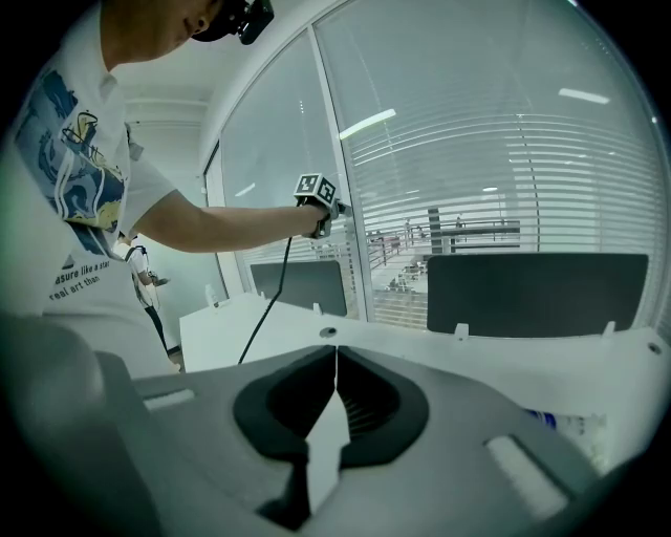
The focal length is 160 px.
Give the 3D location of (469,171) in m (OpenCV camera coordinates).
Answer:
(0.355, -0.256, 0.310)

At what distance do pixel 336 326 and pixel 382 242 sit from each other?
1.200 ft

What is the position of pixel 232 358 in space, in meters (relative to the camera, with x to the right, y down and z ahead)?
(-0.386, 0.338, 0.478)

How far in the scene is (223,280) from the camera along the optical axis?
2.042 metres

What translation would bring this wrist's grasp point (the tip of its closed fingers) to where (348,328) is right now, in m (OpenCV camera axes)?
(0.054, 0.183, 0.474)

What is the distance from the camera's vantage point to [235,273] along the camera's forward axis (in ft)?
4.640

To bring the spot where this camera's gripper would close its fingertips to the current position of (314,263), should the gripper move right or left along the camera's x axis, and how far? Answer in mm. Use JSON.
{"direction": "left", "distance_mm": 89}

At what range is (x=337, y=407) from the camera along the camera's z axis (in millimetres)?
284

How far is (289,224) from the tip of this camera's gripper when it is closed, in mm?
289

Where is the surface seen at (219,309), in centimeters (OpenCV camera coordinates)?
(-83.2, 30.7, 96.2)

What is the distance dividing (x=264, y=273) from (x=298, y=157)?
2.279 ft

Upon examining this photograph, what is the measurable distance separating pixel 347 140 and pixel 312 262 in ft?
1.645

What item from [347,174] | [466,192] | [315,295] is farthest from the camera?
[315,295]

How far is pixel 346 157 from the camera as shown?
0.497 meters

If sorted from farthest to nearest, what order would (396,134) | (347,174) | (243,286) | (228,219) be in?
1. (243,286)
2. (347,174)
3. (396,134)
4. (228,219)

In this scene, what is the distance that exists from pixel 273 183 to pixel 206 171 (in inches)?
74.59

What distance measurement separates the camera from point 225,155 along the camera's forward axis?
1090 millimetres

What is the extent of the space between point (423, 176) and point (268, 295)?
103.9cm

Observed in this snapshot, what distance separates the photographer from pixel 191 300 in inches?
68.03

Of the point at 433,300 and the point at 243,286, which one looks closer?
the point at 433,300

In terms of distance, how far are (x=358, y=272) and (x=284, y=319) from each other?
43.1 cm

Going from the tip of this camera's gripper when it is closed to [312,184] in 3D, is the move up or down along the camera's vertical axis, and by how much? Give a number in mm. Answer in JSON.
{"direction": "up", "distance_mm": 251}

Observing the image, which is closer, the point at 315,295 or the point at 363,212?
the point at 363,212

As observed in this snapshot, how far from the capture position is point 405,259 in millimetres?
476

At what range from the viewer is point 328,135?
508 mm

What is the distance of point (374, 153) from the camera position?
448 mm

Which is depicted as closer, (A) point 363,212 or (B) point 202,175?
(A) point 363,212
